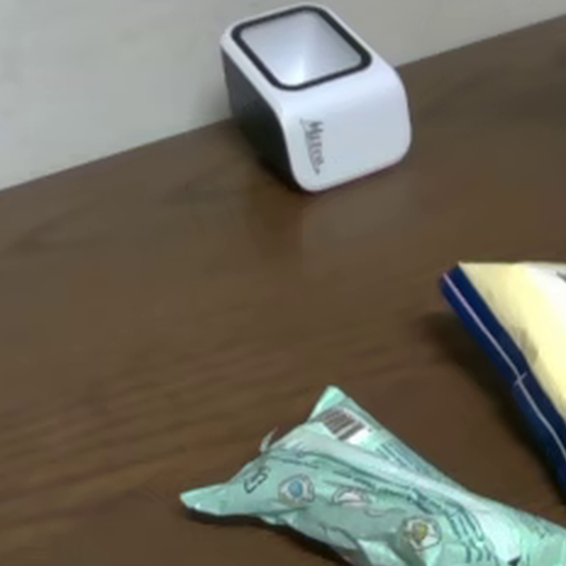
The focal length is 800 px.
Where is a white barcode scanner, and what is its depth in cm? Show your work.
Location: (318, 98)
Edges: (237, 120), (393, 69)
Size in the image = sqrt((393 - 237)^2 + (120 - 69)^2) = 164 px
True size ≈ 10.7 cm
Depth = focal length * true size / size in the image = 800 * 10.7 / 164 = 52.2 cm
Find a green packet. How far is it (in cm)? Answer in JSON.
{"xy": [469, 559], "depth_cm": 24.1}
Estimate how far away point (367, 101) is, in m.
0.481
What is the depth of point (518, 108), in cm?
55.5
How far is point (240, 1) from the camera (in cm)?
58.8
